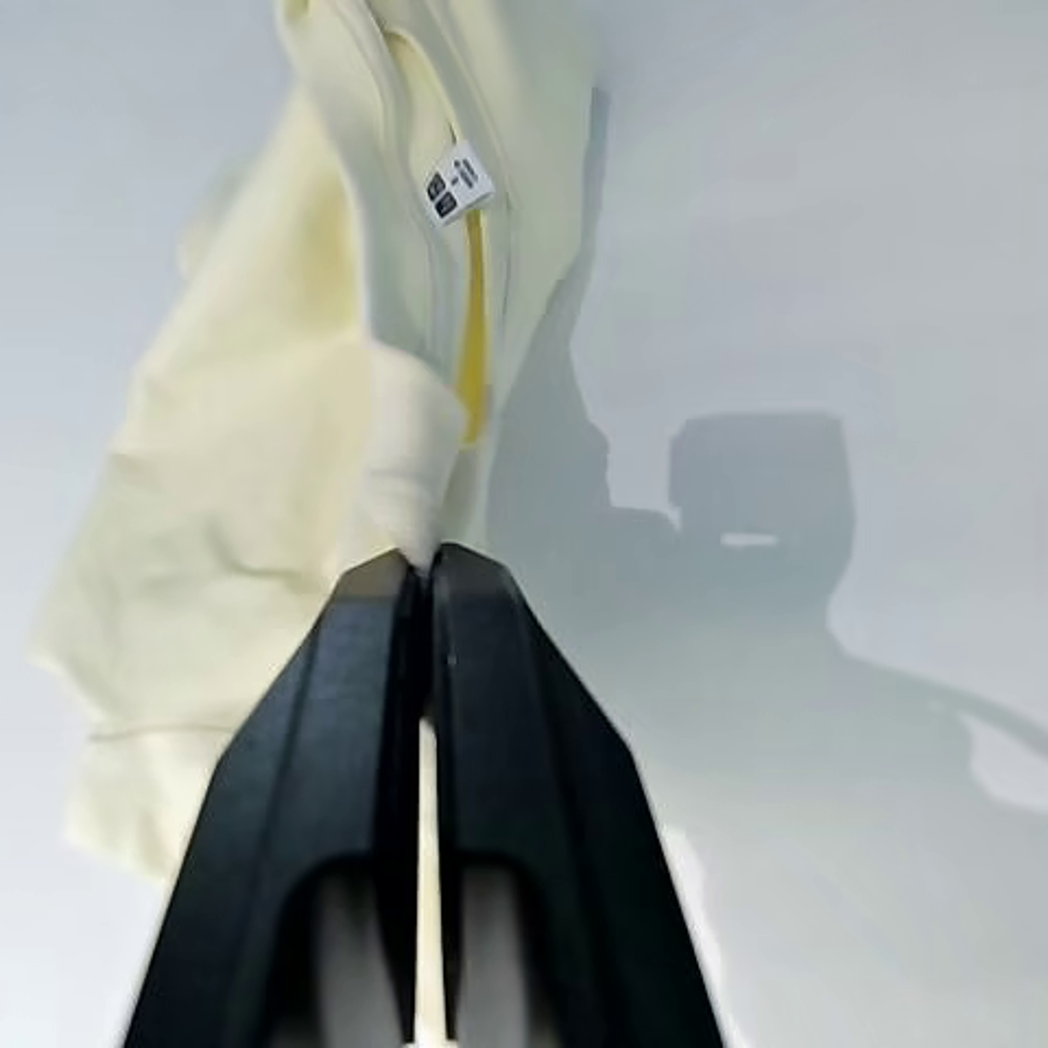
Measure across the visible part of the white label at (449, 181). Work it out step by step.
Physical size: about 1.4 cm
Endpoints: (438, 162), (467, 210)
Size in pixels = sqrt((467 - 438)^2 + (210 - 162)^2) = 56 px
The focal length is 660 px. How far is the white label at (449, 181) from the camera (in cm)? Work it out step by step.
Distance = focal length * physical size / size in pixels = 660 * 1.4 / 56 = 16.5 cm
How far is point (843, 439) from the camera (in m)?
0.199
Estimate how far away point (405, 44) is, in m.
0.161
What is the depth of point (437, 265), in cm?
14.1
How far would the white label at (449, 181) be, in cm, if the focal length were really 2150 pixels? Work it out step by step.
Distance = focal length * physical size / size in pixels = 2150 * 1.4 / 56 = 53.8 cm
